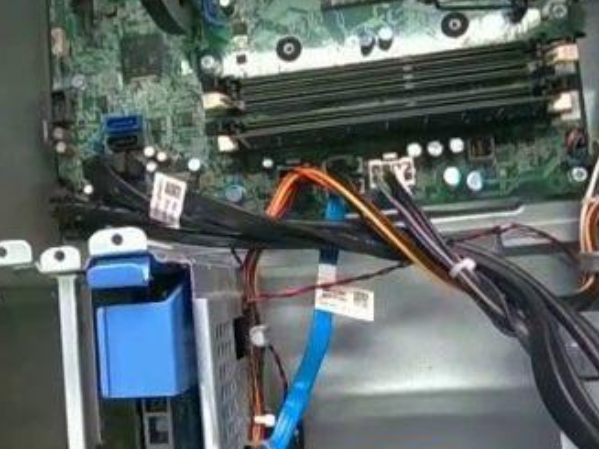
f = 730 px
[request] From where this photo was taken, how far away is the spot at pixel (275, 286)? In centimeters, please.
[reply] 34 cm
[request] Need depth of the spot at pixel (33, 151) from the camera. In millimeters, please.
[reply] 322 mm
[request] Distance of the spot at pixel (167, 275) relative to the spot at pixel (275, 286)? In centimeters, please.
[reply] 13 cm
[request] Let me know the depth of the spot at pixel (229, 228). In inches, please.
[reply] 11 in
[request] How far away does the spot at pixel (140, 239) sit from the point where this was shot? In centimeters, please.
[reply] 20 cm
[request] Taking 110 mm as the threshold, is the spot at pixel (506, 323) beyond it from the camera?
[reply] yes
